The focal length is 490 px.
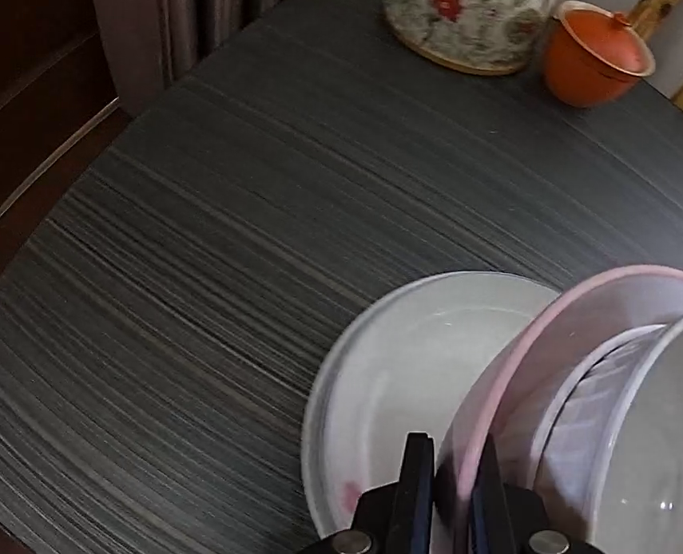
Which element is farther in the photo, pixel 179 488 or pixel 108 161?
pixel 108 161

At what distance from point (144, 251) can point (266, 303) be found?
76 millimetres

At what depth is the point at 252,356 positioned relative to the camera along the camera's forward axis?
0.802 ft

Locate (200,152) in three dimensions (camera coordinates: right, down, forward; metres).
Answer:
(-0.090, -0.076, 0.289)

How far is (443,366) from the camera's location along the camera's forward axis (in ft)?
0.754

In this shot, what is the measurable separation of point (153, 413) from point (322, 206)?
5.82 inches

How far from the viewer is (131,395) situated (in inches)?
8.91

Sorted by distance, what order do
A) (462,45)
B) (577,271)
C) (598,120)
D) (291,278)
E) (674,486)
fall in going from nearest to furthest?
(674,486)
(291,278)
(577,271)
(462,45)
(598,120)

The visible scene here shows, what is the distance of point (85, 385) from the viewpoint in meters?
0.225

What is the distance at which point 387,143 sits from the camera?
0.314m

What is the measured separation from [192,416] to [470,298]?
0.489 ft

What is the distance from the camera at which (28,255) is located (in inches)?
9.70

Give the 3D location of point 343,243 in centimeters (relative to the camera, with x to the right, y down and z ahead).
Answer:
(0.1, -1.9, 27.8)

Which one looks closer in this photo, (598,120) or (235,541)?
(235,541)

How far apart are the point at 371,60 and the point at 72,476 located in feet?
1.090

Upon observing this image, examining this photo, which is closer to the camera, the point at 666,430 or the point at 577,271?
the point at 666,430

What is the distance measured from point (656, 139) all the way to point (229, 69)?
1.227 feet

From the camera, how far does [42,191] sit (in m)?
0.857

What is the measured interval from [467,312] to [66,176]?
929 millimetres

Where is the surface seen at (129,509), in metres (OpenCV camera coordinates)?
(-0.109, 0.107, 0.204)

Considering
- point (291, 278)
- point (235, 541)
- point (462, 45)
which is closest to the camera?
point (235, 541)

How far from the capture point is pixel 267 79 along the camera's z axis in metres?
0.322

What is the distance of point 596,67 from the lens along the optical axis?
307 millimetres
